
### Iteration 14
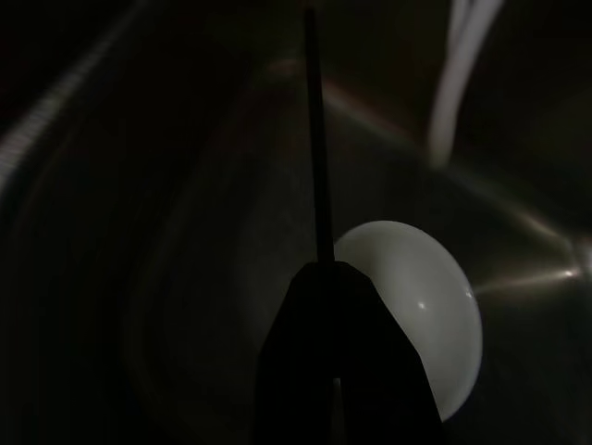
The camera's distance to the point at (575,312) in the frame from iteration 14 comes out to thirty-five centimetres.
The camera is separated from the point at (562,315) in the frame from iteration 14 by thirty-five centimetres.

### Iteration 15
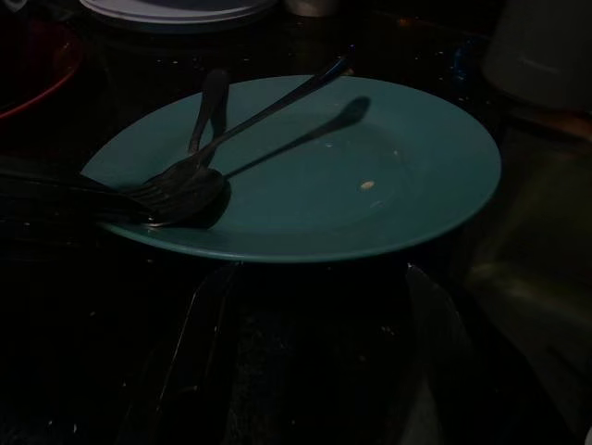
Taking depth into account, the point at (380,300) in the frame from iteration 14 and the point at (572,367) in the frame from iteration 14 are thirty-five centimetres apart.
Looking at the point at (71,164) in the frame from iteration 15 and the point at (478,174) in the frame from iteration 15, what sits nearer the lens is the point at (478,174) in the frame from iteration 15.
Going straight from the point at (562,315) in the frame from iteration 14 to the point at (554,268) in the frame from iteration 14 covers four centimetres.
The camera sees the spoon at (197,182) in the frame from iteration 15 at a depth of twenty centimetres.
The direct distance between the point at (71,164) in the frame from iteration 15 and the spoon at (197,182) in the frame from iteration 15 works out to eight centimetres.
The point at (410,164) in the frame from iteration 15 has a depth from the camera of twenty-one centimetres.
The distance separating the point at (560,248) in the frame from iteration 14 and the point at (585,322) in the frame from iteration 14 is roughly seven centimetres.
